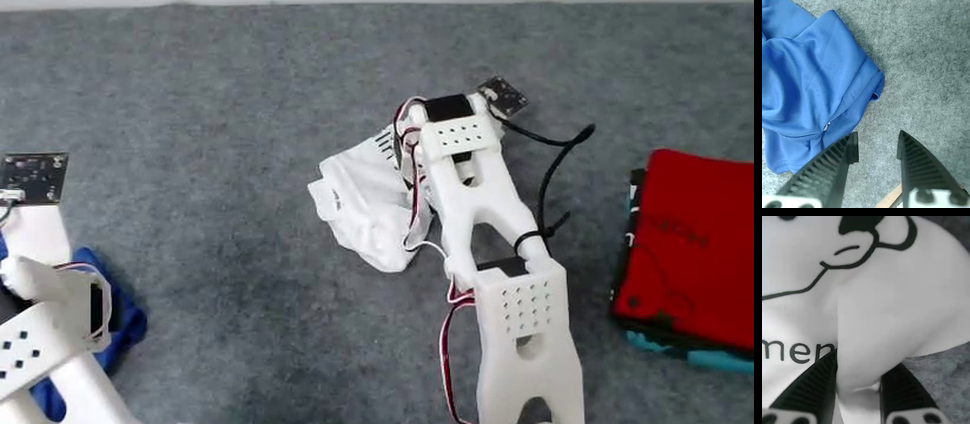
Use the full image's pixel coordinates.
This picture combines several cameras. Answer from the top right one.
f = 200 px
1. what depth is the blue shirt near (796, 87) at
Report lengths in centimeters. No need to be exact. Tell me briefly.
Around 20 cm.
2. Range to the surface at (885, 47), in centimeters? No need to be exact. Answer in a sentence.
I'd say 22 cm.
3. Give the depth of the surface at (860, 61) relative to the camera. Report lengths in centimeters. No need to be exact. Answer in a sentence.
It's 20 cm away.
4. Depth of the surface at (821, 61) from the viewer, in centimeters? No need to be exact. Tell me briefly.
Roughly 21 cm from the viewpoint.
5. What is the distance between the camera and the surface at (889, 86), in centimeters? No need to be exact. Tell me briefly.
Depth: 23 cm.
